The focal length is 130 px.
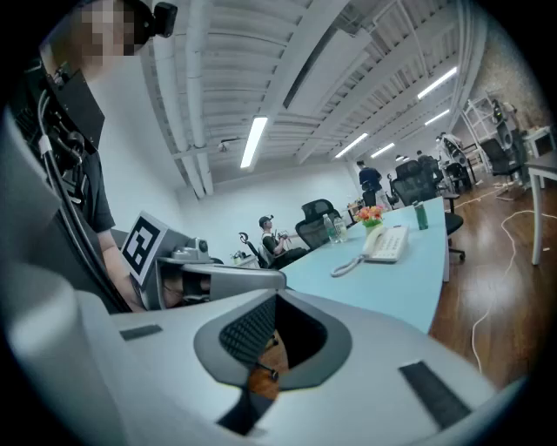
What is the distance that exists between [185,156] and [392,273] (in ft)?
7.60

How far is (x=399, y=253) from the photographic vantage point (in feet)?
1.19

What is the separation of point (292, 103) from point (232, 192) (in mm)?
2376

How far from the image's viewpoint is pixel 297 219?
11.832ft

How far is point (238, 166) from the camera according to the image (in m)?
3.36

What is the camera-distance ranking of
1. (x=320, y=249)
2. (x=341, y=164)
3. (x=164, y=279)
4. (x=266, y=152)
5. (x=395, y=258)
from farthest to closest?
(x=341, y=164) > (x=266, y=152) > (x=320, y=249) > (x=395, y=258) > (x=164, y=279)

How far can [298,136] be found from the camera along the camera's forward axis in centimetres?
311.5

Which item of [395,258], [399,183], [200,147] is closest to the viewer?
[395,258]

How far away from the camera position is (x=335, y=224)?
895 mm

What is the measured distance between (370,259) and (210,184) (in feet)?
9.77

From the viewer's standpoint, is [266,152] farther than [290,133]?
Yes

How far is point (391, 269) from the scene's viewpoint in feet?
1.13

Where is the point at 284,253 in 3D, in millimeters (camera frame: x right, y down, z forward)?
(98, 594, 2357)

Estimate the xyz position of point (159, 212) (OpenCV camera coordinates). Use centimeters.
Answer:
(-195.9, -13.9, 173.0)

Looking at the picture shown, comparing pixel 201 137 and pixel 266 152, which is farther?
pixel 266 152

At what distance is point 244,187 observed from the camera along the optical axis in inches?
131.10

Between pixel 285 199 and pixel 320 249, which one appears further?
pixel 285 199

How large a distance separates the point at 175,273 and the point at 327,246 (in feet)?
3.19

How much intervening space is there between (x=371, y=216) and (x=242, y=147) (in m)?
3.06

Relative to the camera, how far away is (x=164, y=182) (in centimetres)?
204.7

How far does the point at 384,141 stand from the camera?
388.3cm

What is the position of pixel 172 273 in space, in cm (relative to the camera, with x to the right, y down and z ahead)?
(-10.2, 5.1, 10.2)

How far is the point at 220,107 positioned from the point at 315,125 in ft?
7.79
